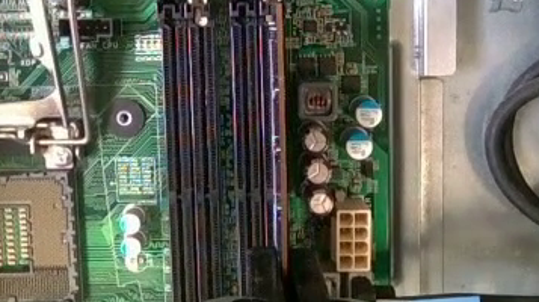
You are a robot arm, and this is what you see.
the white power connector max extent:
2 cm
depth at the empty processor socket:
19 cm
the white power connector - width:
1 cm
